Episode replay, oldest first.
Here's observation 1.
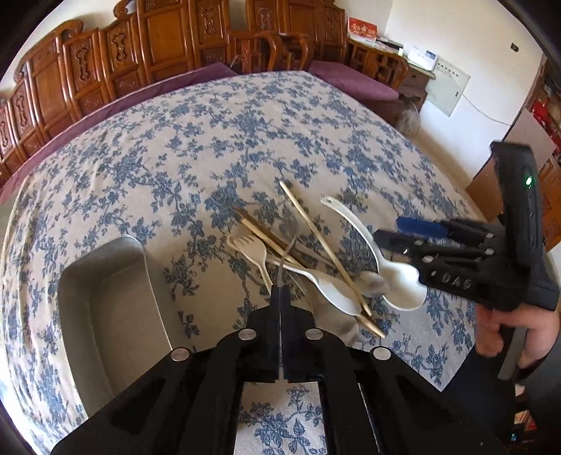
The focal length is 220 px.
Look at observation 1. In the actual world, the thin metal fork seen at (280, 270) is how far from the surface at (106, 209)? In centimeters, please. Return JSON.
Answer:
{"answer_cm": 26.4}
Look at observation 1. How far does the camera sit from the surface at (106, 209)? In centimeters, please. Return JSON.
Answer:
{"answer_cm": 23.6}
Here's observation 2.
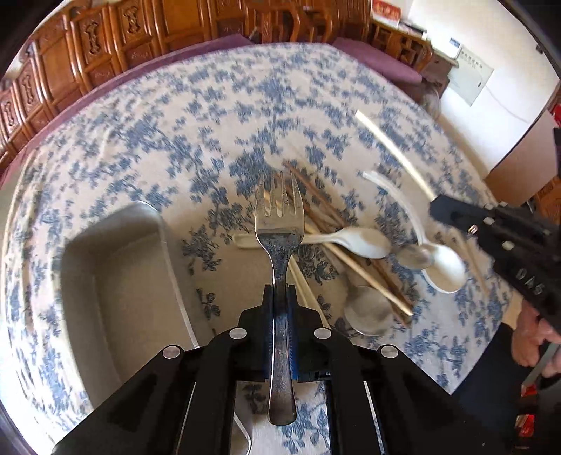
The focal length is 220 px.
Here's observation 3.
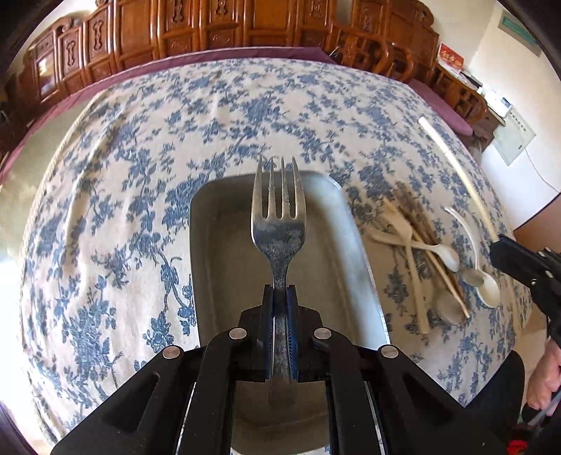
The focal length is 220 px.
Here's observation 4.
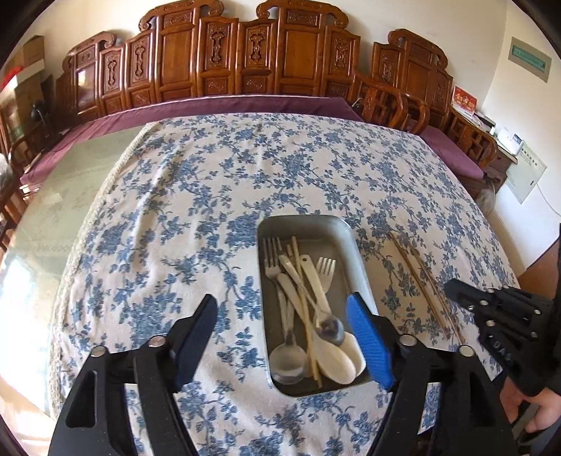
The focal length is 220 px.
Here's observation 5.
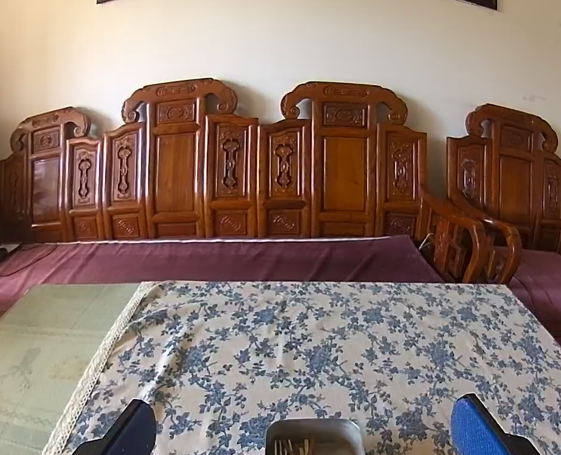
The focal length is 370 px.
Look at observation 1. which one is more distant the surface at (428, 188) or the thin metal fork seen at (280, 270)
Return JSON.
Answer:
{"answer": "surface at (428, 188)"}
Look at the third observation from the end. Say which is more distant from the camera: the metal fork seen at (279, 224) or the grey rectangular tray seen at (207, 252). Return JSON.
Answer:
{"answer": "grey rectangular tray"}
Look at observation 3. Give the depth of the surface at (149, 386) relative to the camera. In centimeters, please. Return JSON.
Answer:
{"answer_cm": 4.8}
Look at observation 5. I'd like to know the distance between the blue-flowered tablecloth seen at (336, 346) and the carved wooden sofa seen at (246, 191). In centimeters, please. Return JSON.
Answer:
{"answer_cm": 97.3}
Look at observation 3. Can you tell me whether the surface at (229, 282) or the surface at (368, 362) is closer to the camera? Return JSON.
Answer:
{"answer": "surface at (368, 362)"}
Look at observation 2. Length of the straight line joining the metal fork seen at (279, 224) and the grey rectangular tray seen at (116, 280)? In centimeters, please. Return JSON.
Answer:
{"answer_cm": 17.2}
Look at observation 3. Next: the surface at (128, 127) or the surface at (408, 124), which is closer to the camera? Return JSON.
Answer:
{"answer": "surface at (128, 127)"}
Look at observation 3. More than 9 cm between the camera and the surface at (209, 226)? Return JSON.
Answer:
{"answer": true}
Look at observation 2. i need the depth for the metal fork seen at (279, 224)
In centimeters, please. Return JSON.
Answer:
{"answer_cm": 13.4}
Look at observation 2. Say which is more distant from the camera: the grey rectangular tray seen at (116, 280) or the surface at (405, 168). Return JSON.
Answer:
{"answer": "surface at (405, 168)"}
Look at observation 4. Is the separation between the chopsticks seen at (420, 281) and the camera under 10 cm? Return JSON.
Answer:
{"answer": false}
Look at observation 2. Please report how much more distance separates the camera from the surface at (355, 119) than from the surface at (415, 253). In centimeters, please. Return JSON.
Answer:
{"answer_cm": 9.4}
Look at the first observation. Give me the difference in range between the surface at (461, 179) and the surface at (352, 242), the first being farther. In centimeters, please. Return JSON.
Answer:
{"answer_cm": 98.4}
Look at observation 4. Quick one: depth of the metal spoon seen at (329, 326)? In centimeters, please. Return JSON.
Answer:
{"answer_cm": 23.3}
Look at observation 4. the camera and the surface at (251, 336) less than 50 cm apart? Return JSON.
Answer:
{"answer": true}
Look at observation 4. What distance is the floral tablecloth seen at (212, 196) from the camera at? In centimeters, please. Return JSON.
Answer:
{"answer_cm": 37.0}
